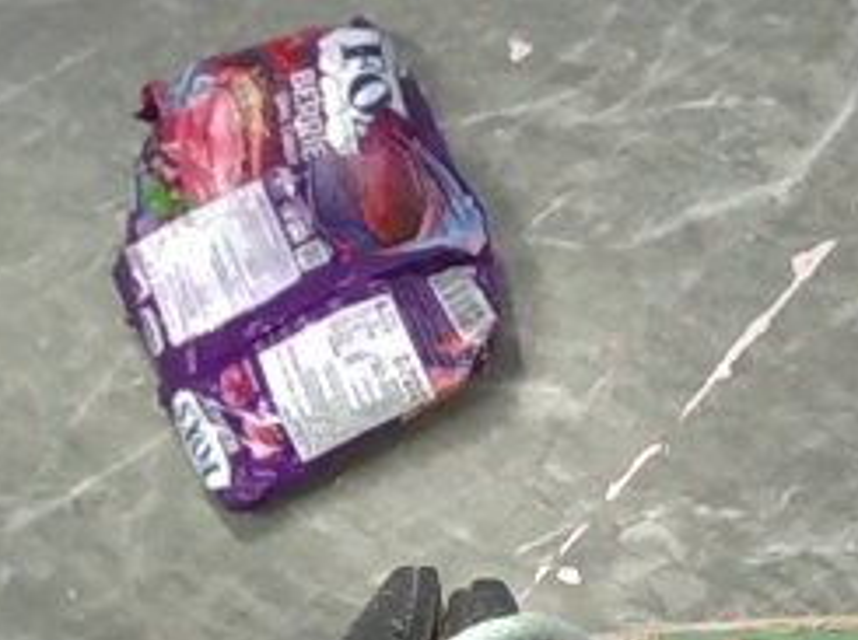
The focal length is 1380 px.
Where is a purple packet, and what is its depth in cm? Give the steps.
Pixel: (309, 285)
Edges: (136, 329), (454, 165)
Span in the image = √((454 - 136)² + (329 - 165)²) = 358 px
Actual span ≈ 15.0 cm
Distance = focal length × actual span / span in the image = 1380 × 15.0 / 358 = 57.8 cm
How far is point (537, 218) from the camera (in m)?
0.599
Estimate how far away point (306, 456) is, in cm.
54.8
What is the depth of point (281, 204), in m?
0.572
